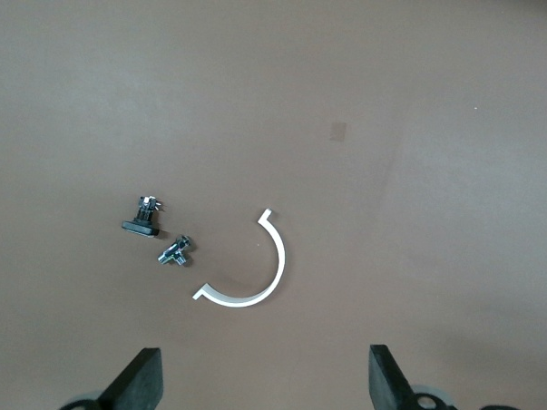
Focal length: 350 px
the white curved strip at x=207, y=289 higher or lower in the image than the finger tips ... Higher
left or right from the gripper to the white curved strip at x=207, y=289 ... Left
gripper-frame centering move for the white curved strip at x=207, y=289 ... 128 mm left; 89 mm down
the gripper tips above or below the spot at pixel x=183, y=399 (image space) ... Above
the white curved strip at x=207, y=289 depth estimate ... 587 mm
